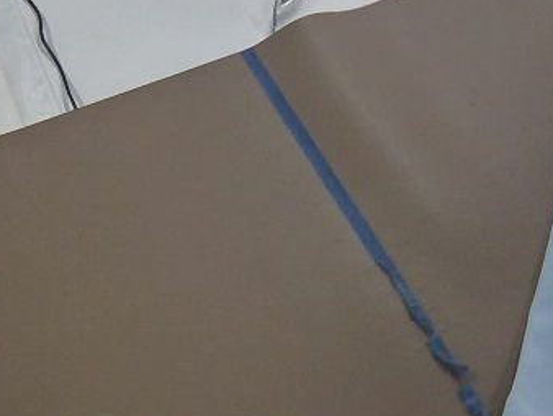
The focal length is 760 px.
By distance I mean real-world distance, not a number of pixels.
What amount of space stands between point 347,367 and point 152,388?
11.2 cm

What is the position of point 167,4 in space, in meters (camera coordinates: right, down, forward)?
(-0.105, -0.196, 0.740)

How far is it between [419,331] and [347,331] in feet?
0.14

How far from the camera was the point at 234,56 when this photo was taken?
56.4cm

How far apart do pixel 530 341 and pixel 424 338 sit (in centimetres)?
6.2

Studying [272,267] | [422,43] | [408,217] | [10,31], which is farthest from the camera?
[10,31]

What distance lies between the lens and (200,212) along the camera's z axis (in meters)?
0.49

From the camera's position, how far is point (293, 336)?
1.461 feet

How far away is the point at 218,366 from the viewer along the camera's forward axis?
43.0 centimetres

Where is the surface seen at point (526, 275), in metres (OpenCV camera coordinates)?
(0.152, 0.042, 0.484)

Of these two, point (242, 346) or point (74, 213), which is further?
point (74, 213)

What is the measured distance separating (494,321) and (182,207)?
0.665ft

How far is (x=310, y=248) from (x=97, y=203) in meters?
0.14

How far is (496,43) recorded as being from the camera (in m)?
0.59

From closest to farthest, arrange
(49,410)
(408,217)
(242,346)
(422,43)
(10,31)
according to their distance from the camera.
(49,410)
(242,346)
(408,217)
(422,43)
(10,31)

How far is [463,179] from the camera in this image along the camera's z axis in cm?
52.1

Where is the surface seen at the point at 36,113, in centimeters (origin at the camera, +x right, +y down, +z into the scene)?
(-20.8, -8.3, 65.2)

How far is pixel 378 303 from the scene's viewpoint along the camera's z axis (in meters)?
0.46

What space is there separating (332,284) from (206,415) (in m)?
0.11

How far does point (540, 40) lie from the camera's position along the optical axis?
600 mm

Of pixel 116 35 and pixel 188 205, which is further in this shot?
pixel 116 35

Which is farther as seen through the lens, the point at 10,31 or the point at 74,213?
the point at 10,31

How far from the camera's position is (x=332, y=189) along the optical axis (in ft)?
1.66
